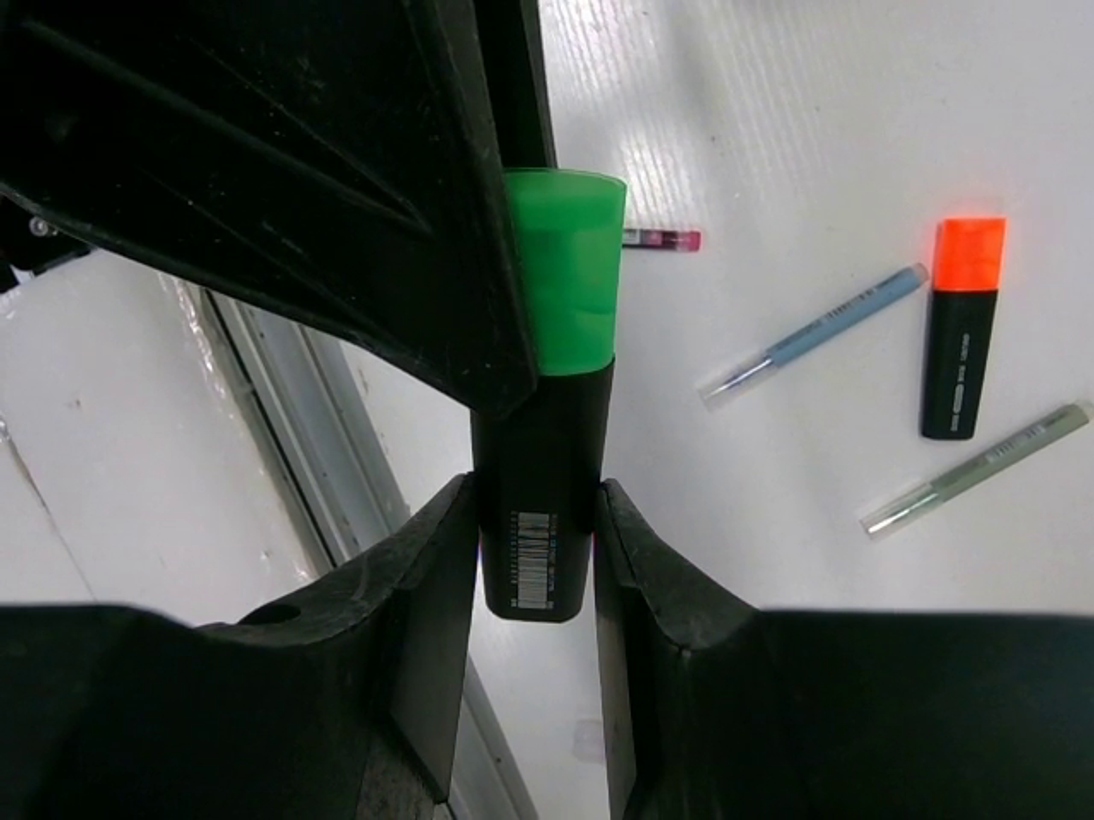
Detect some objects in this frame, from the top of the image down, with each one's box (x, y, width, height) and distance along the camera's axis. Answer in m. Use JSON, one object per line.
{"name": "orange and black highlighter", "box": [921, 217, 86, 224], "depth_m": 0.301}
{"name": "pink pen", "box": [622, 229, 79, 24], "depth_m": 0.322}
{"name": "blue pen", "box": [699, 265, 229, 143], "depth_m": 0.312}
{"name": "grey-green pen", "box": [862, 401, 232, 139], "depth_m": 0.321}

